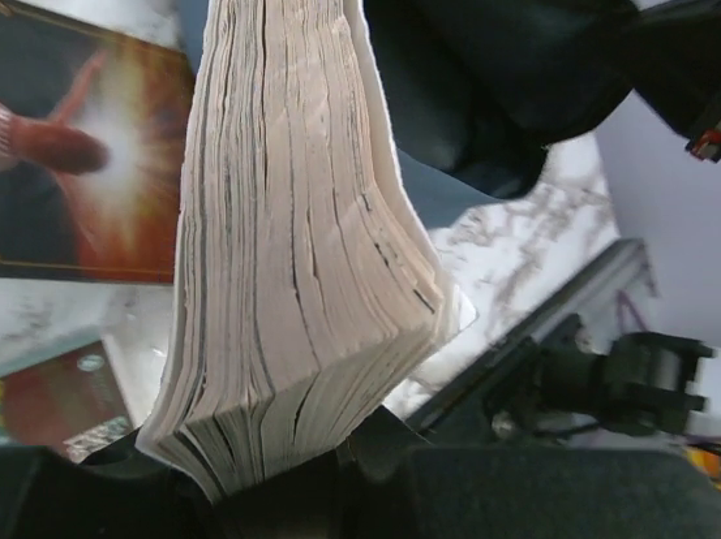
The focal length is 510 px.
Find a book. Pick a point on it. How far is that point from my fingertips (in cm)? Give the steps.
Where the fingertips would meet: at (287, 360), depth: about 14.9 cm
Book: at (69, 110), depth: about 27.3 cm
Forward = object depth - fingertip depth = 27.3 - 14.9 = 12.4 cm
Right of the fingertips: about -12.3 cm
Down from the fingertips: about -11.9 cm
Total distance = sqrt(forward^2 + right^2 + down^2) = sqrt(12.4^2 + (-12.3)^2 + (-11.9)^2) = 21.1 cm
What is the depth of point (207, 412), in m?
0.067
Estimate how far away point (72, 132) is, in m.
0.274
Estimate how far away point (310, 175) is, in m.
0.080
